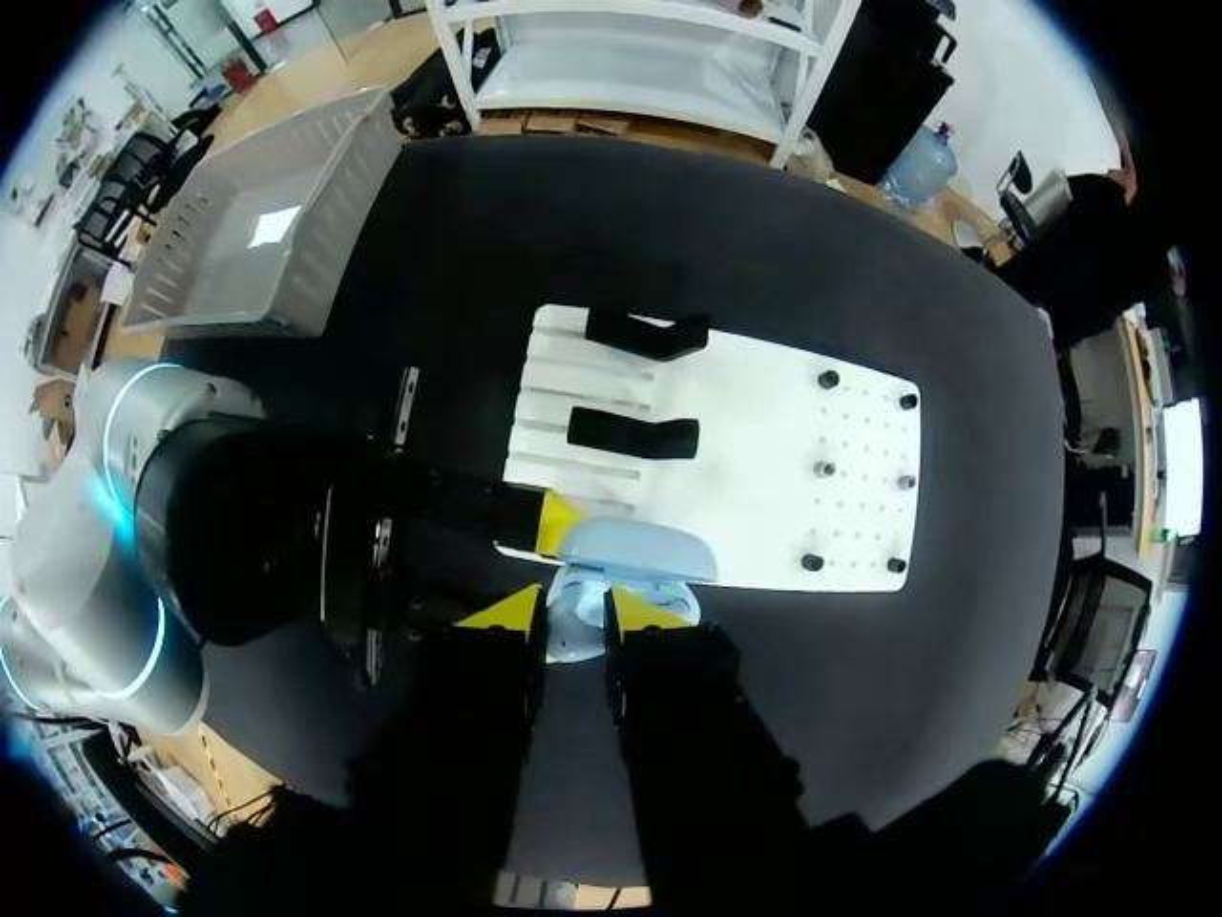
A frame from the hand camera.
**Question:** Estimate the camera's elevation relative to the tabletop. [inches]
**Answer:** 9.4

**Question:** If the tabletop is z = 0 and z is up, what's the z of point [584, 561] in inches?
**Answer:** 5.1

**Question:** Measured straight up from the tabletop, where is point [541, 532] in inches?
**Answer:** 4.4

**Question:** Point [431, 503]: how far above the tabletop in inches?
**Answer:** 4.2

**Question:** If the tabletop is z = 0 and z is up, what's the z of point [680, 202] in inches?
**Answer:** 0.0

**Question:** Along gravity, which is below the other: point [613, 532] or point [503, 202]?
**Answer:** point [503, 202]

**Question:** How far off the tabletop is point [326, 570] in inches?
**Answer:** 4.5

